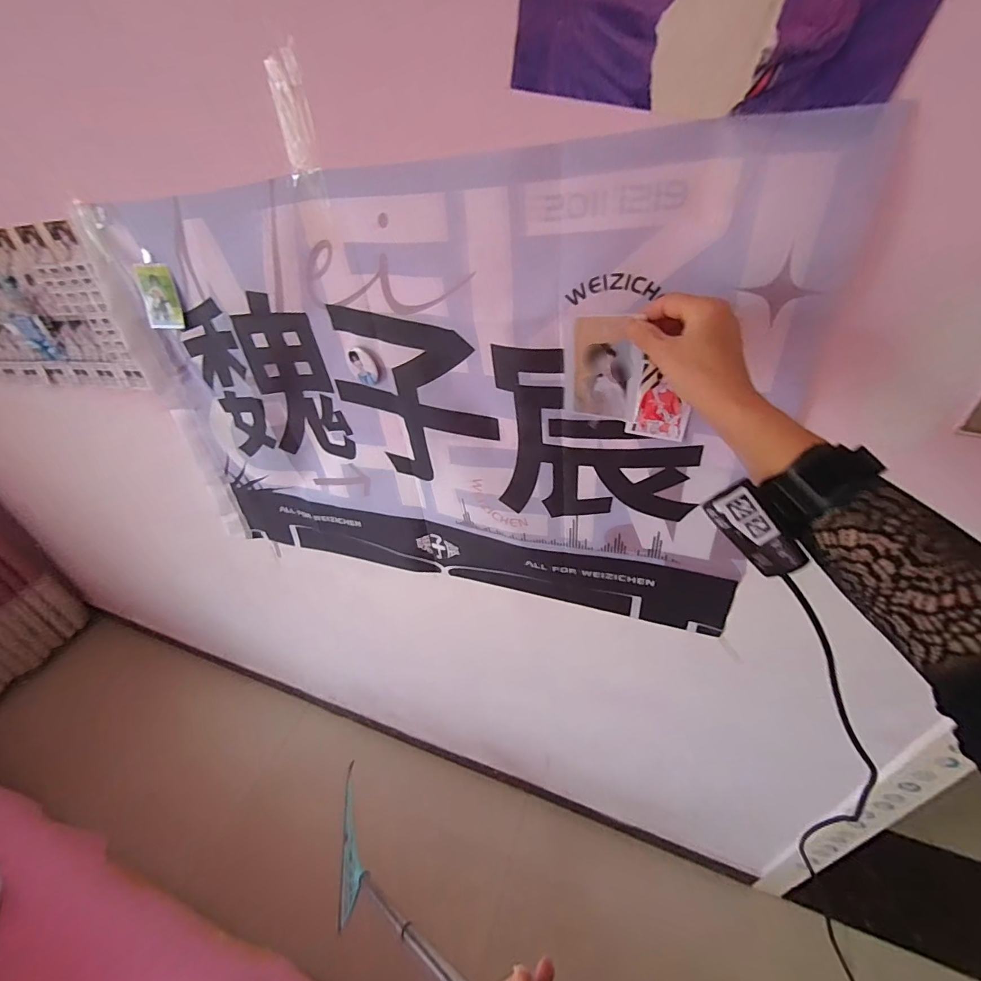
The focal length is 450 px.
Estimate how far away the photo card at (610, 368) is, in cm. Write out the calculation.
Edges: (608, 316), (605, 419)
Real size ≈ 10.1 cm
Apparent size = √((608 - 605)² + (419 - 316)²) = 103 px
Distance from the camera = focal length · real size / apparent size = 450 · 10.1 / 103 = 44.1 cm
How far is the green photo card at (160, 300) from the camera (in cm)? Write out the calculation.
Edges: (150, 264), (171, 329)
Real size ≈ 10.5 cm
Apparent size = √((171 - 150)² + (329 - 264)²) = 68 px
Distance from the camera = focal length · real size / apparent size = 450 · 10.5 / 68 = 69.5 cm
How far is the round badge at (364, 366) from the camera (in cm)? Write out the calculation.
Edges: (354, 346), (376, 385)
Real size ≈ 6.3 cm
Apparent size = √((376 - 354)² + (385 - 346)²) = 45 px
Distance from the camera = focal length · real size / apparent size = 450 · 6.3 / 45 = 63.0 cm
